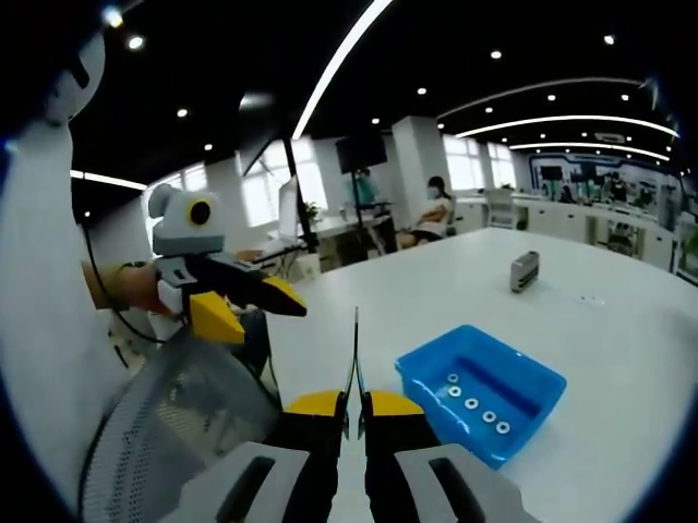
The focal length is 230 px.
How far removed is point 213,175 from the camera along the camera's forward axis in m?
3.30

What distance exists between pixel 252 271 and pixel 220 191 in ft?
13.95

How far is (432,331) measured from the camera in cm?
36.8

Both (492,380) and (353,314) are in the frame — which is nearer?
(492,380)

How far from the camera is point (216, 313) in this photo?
0.14 m

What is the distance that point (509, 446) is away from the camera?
140mm

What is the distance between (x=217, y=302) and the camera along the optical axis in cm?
15.1

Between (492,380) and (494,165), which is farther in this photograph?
(494,165)

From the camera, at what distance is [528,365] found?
182 mm

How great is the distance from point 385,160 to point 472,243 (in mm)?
1215

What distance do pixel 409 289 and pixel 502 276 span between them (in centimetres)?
25.5

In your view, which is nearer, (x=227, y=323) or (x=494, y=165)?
(x=227, y=323)

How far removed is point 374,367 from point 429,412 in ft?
0.40

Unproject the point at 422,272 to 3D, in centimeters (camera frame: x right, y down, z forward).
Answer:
(20.0, -2.1, 62.6)

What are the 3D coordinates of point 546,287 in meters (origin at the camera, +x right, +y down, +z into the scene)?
(0.455, 0.015, 0.392)

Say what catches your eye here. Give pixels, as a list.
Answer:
- tweezers [356,350]

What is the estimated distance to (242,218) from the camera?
3703mm

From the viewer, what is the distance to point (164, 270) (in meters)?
0.15
